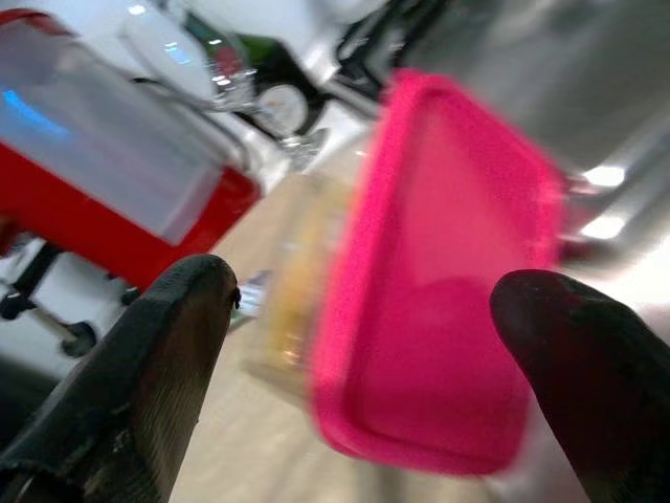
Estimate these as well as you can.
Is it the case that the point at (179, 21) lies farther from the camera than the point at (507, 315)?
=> yes
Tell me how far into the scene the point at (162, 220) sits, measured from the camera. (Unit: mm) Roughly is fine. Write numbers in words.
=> four hundred ten millimetres
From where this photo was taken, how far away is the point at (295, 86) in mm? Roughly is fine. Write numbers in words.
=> four hundred seventy millimetres
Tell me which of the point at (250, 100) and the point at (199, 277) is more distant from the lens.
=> the point at (250, 100)
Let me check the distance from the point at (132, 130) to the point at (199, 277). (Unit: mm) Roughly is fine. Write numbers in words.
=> three hundred seventy-five millimetres
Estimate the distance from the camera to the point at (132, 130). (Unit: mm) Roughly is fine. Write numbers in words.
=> four hundred millimetres
